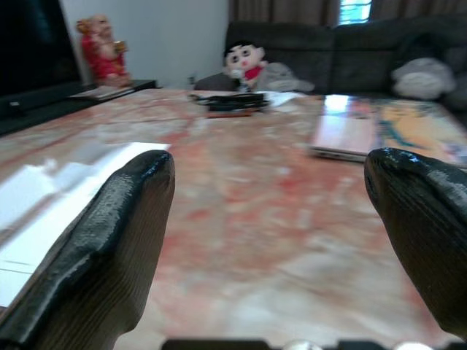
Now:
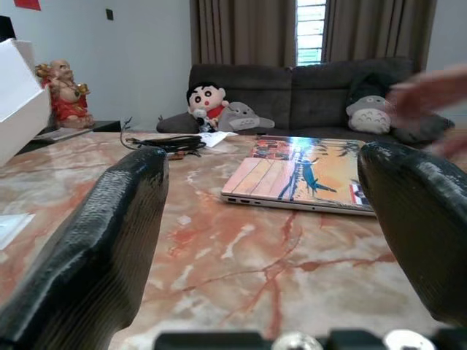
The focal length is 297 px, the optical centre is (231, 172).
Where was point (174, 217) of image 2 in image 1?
[271, 168]
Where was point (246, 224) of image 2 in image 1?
[344, 176]
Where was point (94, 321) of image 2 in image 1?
on the gripper
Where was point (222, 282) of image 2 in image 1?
[343, 224]
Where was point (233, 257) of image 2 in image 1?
[344, 204]
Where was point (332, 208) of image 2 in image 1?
hidden
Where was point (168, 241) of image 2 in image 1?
[273, 189]
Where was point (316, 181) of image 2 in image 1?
[404, 139]
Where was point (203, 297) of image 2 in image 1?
[333, 236]
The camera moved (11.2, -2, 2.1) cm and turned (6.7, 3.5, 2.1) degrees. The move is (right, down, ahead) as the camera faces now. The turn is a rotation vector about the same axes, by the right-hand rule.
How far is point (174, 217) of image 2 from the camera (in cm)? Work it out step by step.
Same point in image 1: (271, 168)
Lens distortion: small
Without the rotation = (271, 168) rotated by (-6.7, -3.5, -2.1) degrees = (253, 202)
Shift in x = 253 − 174 = 79 px
Pixels from centre = 253 − 231 = 22 px
Depth = (focal length × move right − pixels from centre × move ahead) ÷ shift = (297 × 11.2 − 22 × 2.1) ÷ 79 = (3326.4 − 46.2) ÷ 79 = 3280.2 ÷ 79 = 41.5 cm
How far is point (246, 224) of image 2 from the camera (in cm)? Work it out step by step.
Same point in image 1: (344, 176)
Lens distortion: small
Without the rotation = (344, 176) rotated by (-6.7, -3.5, -2.1) degrees = (325, 207)
Shift in x = 325 − 246 = 79 px
Pixels from centre = 325 − 231 = 94 px
Depth = (focal length × move right − pixels from centre × move ahead) ÷ shift = (297 × 11.2 − 94 × 2.1) ÷ 79 = (3326.4 − 197.4) ÷ 79 = 3129 ÷ 79 = 39.6 cm
